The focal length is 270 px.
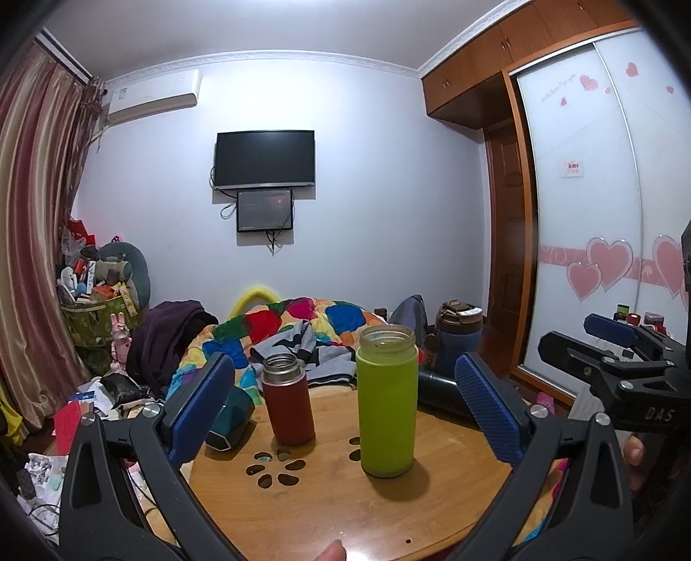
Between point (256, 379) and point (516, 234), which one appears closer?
point (256, 379)

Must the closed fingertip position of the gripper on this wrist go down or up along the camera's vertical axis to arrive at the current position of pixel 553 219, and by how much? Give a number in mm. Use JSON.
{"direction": "up", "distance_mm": 373}

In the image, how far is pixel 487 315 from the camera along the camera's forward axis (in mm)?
2503

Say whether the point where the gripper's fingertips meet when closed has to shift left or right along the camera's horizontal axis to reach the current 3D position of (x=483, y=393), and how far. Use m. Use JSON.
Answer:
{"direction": "right", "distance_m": 0.053}

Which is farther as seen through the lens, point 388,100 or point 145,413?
point 388,100

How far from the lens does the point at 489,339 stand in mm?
2226

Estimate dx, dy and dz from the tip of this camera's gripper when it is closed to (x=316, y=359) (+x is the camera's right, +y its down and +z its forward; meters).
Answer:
(-0.095, 0.224, 0.690)

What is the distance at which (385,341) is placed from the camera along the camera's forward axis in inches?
9.34

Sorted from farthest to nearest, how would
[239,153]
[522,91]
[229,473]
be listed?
[239,153] → [522,91] → [229,473]

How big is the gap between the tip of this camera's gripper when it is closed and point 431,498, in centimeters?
23.9

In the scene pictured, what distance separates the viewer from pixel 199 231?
1718 mm

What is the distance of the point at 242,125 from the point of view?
1.68 meters

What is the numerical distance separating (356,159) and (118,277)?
2026 millimetres

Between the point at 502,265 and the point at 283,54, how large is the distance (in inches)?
110.65

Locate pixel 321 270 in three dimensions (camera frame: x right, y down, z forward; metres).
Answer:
(-0.184, -0.066, 2.032)

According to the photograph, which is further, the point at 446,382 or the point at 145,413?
the point at 446,382

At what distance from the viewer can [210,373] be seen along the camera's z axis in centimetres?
9.5

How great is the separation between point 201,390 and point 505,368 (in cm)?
212.7

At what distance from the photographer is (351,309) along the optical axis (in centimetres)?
113.3

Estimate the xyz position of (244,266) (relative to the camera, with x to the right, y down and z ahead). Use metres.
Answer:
(-0.750, -0.089, 1.859)

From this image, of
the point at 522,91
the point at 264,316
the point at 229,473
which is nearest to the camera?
the point at 229,473

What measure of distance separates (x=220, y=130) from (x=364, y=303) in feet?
5.97

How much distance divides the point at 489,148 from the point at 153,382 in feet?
10.16

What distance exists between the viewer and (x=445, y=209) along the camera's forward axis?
7.446 ft

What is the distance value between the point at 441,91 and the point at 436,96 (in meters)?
0.09

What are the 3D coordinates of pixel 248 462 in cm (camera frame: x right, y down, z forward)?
(-13.0, 24.5, 27.4)

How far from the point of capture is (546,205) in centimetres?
118.0
